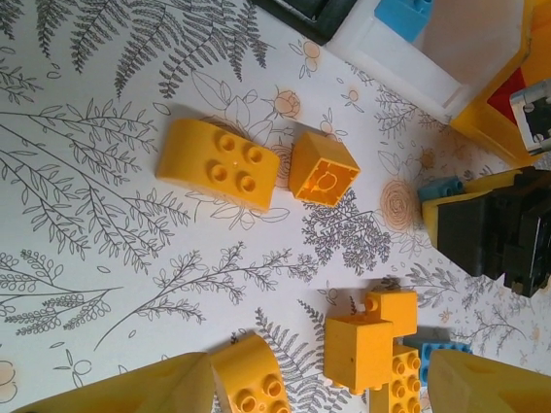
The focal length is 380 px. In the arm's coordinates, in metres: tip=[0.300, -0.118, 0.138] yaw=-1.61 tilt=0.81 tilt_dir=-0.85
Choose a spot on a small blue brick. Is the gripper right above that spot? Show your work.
Small blue brick: pixel (420, 347)
Where the gripper would land: (173, 313)
Gap right in the picture ≈ 0.176 m
Gap up in the picture ≈ -0.042 m
Picture right, in the arm's axes = (cos(yaw), sin(yaw)) = (cos(-1.61), sin(-1.61)) = (-0.039, -0.999)
Picture up, in the arm's axes = (-sin(yaw), cos(yaw)) = (0.999, -0.039)
Move = gap right × picture right + gap up × picture up = 0.176 × (-0.039, -0.999) + (-0.042) × (0.999, -0.039) = (-0.049, -0.174) m
Goal = tip + move = (0.300, -0.118) + (-0.049, -0.174) = (0.251, -0.292) m
Length of the move = √((-0.049)² + (-0.174)²) = 0.181 m
Lined up (within 0.02 m)? 0.181 ≥ 0.02, so no
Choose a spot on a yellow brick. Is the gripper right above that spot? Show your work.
Yellow brick: pixel (208, 159)
Where the gripper would land: (173, 313)
Gap right in the picture ≈ 0.009 m
Gap up in the picture ≈ 0.075 m
Picture right, in the arm's axes = (cos(yaw), sin(yaw)) = (cos(-1.61), sin(-1.61)) = (-0.039, -0.999)
Picture up, in the arm's axes = (-sin(yaw), cos(yaw)) = (0.999, -0.039)
Move = gap right × picture right + gap up × picture up = 0.009 × (-0.039, -0.999) + 0.075 × (0.999, -0.039) = (0.075, -0.012) m
Goal = tip + move = (0.300, -0.118) + (0.075, -0.012) = (0.375, -0.130) m
Length of the move = √(0.075² + (-0.012)²) = 0.076 m
Lined up (within 0.02 m)? 0.076 ≥ 0.02, so no
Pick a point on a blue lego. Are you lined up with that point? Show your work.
Blue lego: pixel (406, 14)
Where the gripper would land: (173, 313)
Gap right in the picture ≈ 0.113 m
Gap up in the picture ≈ 0.169 m
Picture right, in the arm's axes = (cos(yaw), sin(yaw)) = (cos(-1.61), sin(-1.61)) = (-0.039, -0.999)
Picture up, in the arm's axes = (-sin(yaw), cos(yaw)) = (0.999, -0.039)
Move = gap right × picture right + gap up × picture up = 0.113 × (-0.039, -0.999) + 0.169 × (0.999, -0.039) = (0.164, -0.119) m
Goal = tip + move = (0.300, -0.118) + (0.164, -0.119) = (0.464, -0.237) m
Length of the move = √(0.164² + (-0.119)²) = 0.203 m
Lined up (within 0.02 m)? 0.203 ≥ 0.02, so no
